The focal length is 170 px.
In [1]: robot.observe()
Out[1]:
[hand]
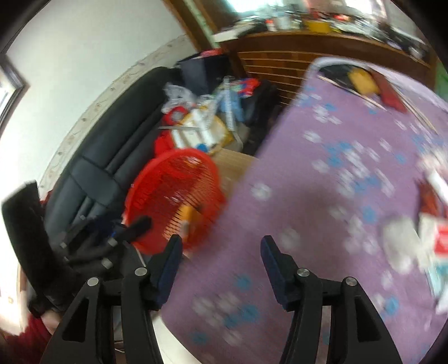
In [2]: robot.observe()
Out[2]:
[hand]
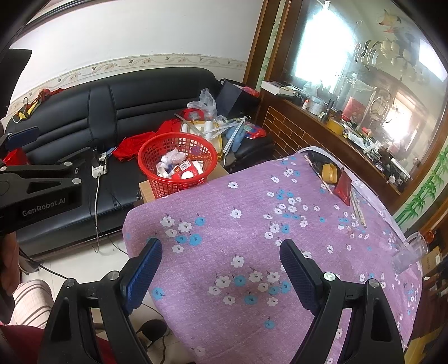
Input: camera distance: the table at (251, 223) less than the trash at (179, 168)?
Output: Yes.
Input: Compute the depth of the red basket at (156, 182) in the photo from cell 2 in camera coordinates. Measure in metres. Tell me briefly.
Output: About 0.387m.
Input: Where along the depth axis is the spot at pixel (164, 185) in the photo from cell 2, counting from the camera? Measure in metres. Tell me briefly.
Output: It's roughly 0.384m from the lens.
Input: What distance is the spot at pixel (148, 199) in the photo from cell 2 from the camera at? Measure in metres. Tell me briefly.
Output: 0.531m or so.
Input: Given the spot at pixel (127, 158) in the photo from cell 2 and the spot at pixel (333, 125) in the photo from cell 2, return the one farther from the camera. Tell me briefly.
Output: The spot at pixel (127, 158) in the photo from cell 2, by depth.
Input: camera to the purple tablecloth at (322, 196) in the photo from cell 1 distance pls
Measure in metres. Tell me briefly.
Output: 0.207m.
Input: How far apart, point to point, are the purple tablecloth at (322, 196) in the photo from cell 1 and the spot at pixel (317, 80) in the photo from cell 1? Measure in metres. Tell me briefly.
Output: The distance is about 0.338m.
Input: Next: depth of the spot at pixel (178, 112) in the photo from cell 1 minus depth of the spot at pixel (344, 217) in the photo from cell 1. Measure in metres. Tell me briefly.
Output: By about 0.694m.
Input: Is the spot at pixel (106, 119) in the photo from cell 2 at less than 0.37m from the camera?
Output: No.
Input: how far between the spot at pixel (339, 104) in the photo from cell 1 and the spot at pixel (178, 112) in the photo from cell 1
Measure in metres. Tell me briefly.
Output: ~0.826m
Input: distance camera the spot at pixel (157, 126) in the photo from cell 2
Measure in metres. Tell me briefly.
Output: The depth is 1.083m.
